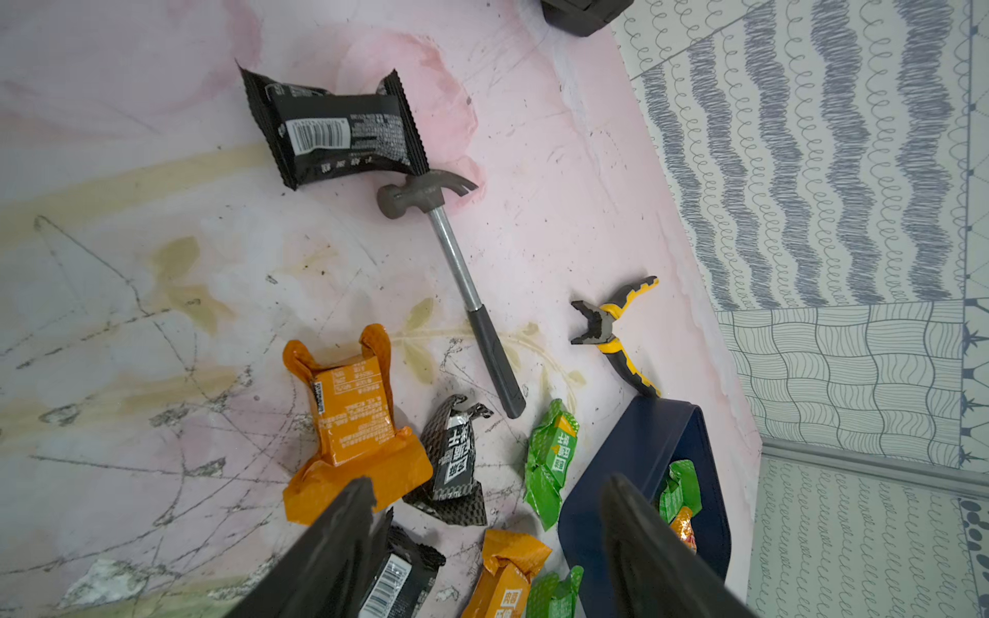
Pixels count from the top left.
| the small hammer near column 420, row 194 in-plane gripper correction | 3.9 cm left / 4.9 cm up |
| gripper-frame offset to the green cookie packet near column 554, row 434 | 5.0 cm right / 11.3 cm down / 12.8 cm forward |
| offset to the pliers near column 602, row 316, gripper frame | 10.8 cm right / 7.1 cm down / 22.2 cm forward |
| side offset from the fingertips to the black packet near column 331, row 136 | 7.3 cm left |
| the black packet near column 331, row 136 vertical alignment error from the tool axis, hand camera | 7.9 cm up |
